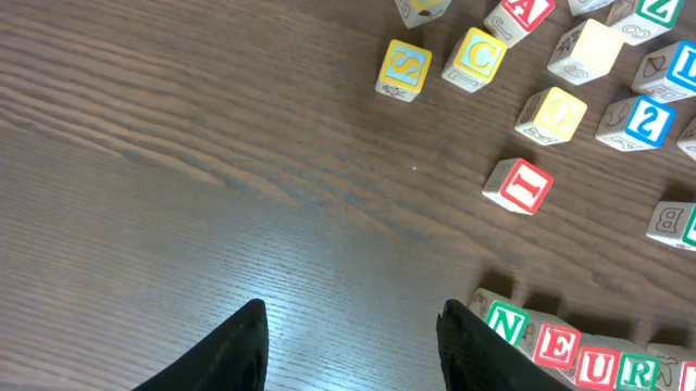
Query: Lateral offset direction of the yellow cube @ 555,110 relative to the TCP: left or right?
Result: It's right for the yellow cube @ 555,110.
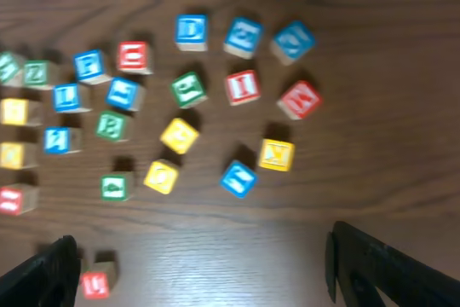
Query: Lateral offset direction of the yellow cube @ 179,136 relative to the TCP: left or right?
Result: It's left for the yellow cube @ 179,136.
